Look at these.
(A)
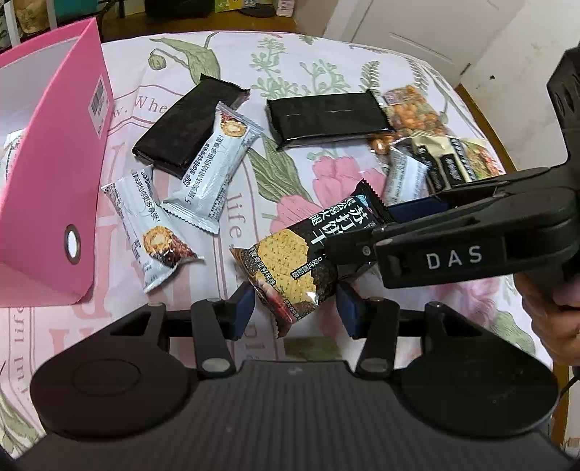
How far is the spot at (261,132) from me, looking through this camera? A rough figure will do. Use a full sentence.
In this image, the depth of the spot at (261,132) is roughly 24 cm.
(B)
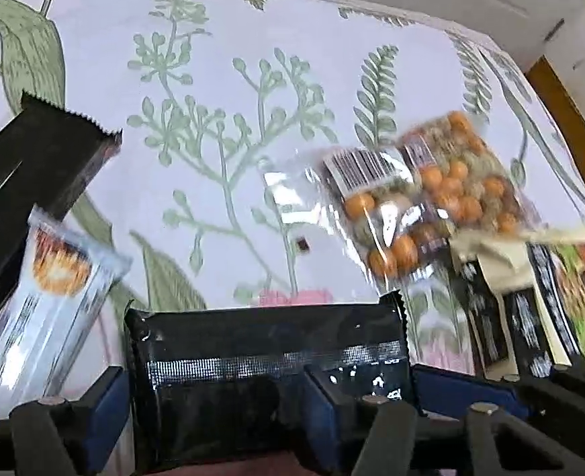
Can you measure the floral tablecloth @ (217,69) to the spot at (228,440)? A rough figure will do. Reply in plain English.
Straight-line distance, the floral tablecloth @ (217,69) to the spot at (228,440): 23 cm.
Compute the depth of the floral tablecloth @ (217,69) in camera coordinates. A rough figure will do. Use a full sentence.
The floral tablecloth @ (217,69) has a depth from the camera of 30 cm.
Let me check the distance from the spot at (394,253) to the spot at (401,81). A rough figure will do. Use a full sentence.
In the real scene, the spot at (394,253) and the spot at (401,81) are separated by 17 cm, point to point.
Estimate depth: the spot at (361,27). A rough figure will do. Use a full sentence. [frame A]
The estimated depth of the spot at (361,27) from the camera is 99 cm.
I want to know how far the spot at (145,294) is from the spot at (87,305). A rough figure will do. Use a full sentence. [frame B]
Between the spot at (145,294) and the spot at (87,305), the distance is 3 cm.
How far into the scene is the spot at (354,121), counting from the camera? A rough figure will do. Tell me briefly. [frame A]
The scene depth at the spot at (354,121) is 25 cm.
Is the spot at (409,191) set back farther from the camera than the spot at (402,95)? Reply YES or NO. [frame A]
NO.
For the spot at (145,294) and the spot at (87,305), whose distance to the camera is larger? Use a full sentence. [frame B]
Given the spot at (145,294) and the spot at (87,305), the farther one from the lens is the spot at (145,294).
